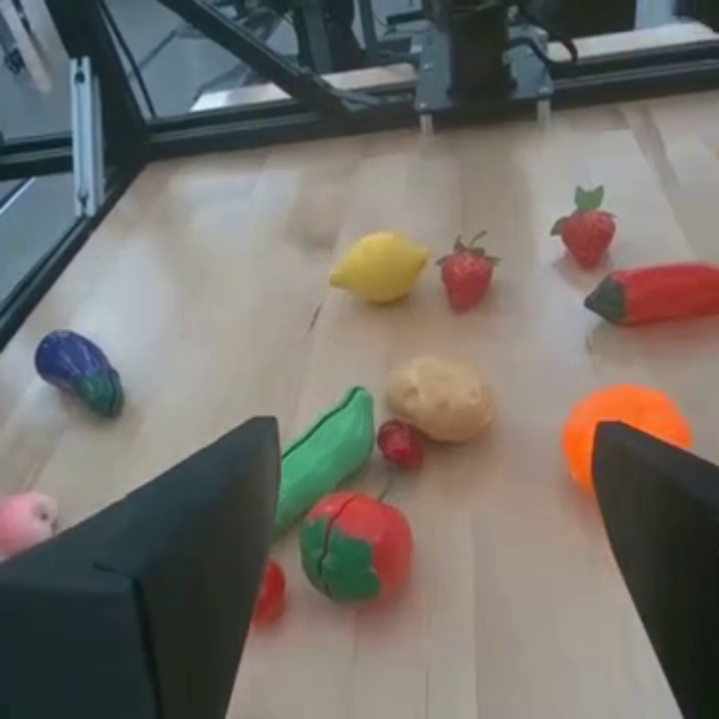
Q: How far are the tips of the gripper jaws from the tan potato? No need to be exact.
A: About 196 millimeters.
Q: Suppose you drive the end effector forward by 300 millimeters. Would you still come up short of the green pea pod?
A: no
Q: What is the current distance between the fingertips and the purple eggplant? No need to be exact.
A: It's 327 millimeters.
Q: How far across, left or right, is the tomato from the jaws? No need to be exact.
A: Best guess: 19 millimeters to the left.
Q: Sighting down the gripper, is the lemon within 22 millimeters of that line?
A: no
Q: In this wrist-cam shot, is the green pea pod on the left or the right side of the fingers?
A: Left, that's it.
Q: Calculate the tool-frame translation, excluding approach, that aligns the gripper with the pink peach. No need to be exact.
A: 180 millimeters to the left and 128 millimeters down should do it.
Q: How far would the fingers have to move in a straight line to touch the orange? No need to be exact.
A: About 190 millimeters.
